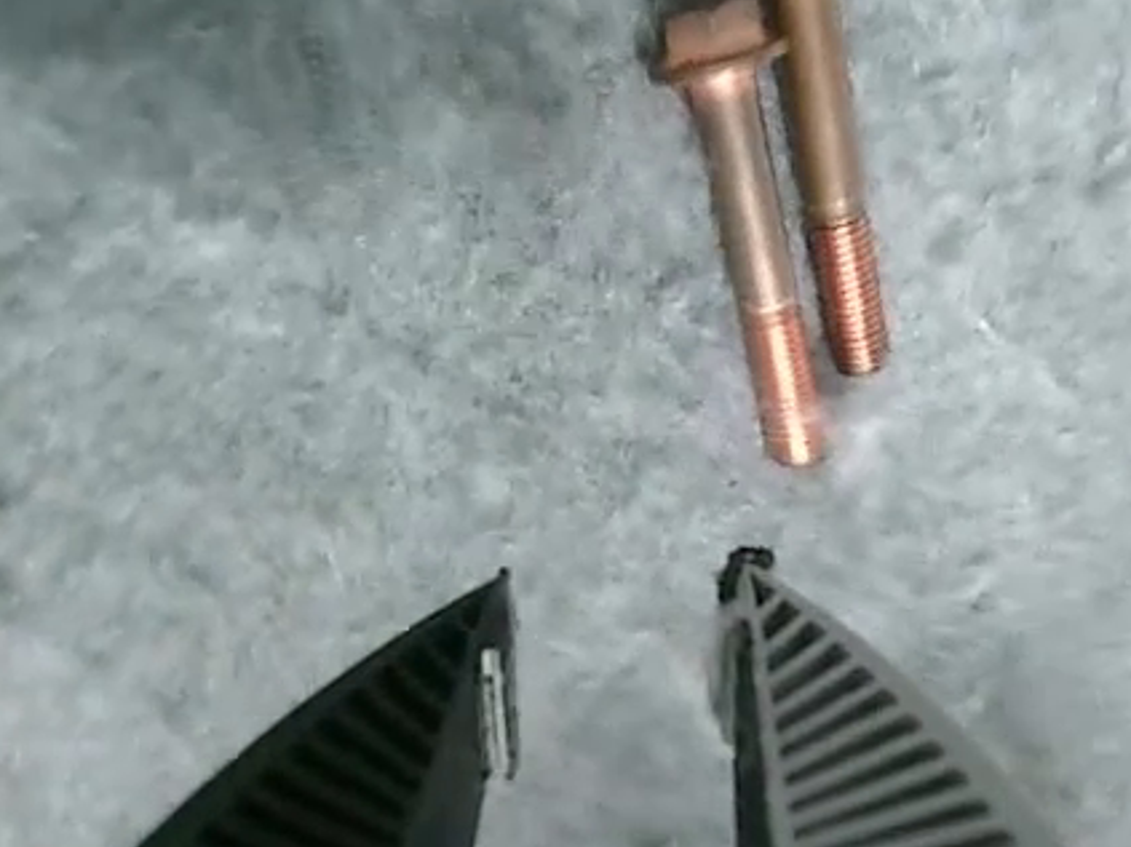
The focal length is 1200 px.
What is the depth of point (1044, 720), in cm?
24.2
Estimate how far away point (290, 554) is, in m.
0.174
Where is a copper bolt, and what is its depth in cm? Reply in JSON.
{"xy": [720, 49], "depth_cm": 17.2}
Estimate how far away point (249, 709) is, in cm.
17.6
